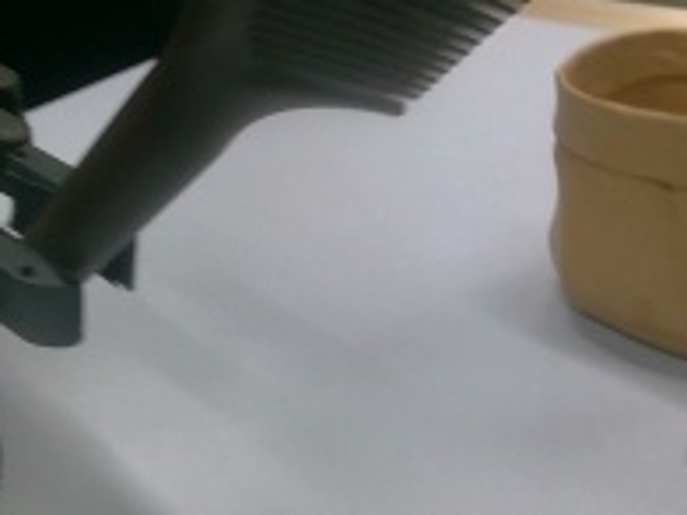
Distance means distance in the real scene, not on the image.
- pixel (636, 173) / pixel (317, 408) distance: 115 millimetres.
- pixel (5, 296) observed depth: 161 millimetres.
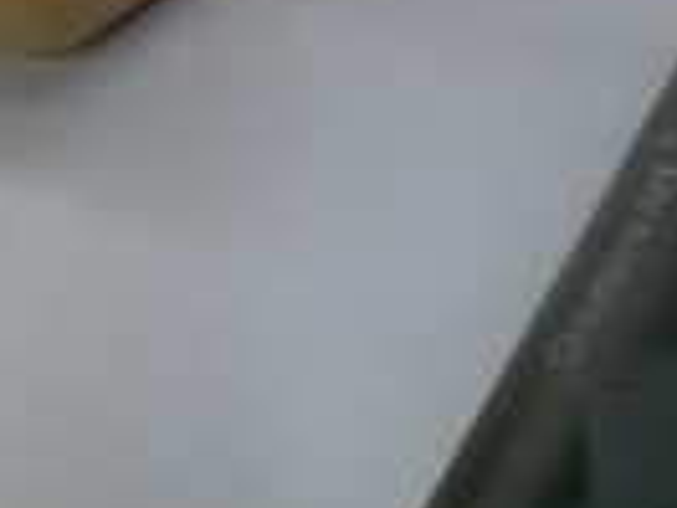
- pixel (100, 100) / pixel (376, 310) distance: 56 millimetres.
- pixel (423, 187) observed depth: 144 millimetres.
